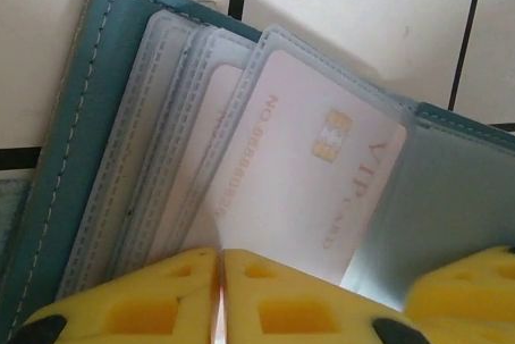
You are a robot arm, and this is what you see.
Prompt: How far is it from the fingertips to the teal wallet-like card holder near column 470, row 187? A rough figure will do.
Response: 81 millimeters

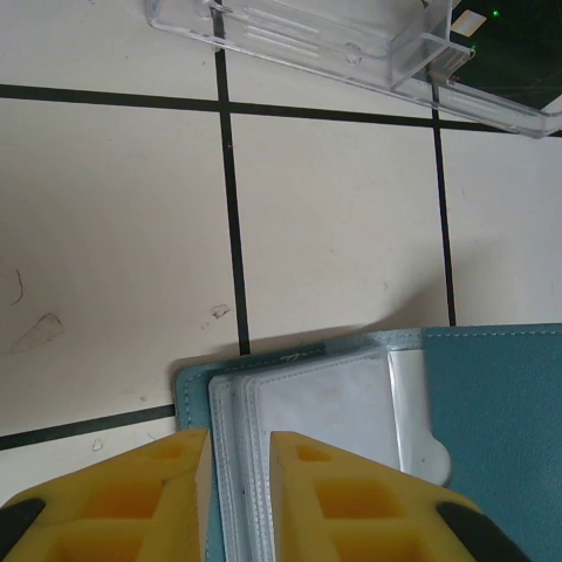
Prompt: How far is it from the fingertips to the teal wallet-like card holder near column 521, row 403? A rough figure will do.
Response: 117 millimeters

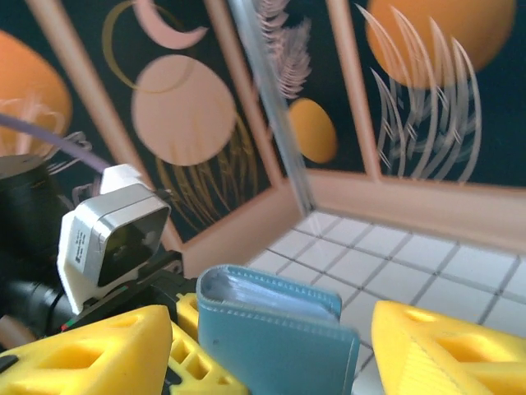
Prompt: How far is it from the fingertips to the card holder near column 269, row 327? A rough figure will do.
Response: 46 millimeters

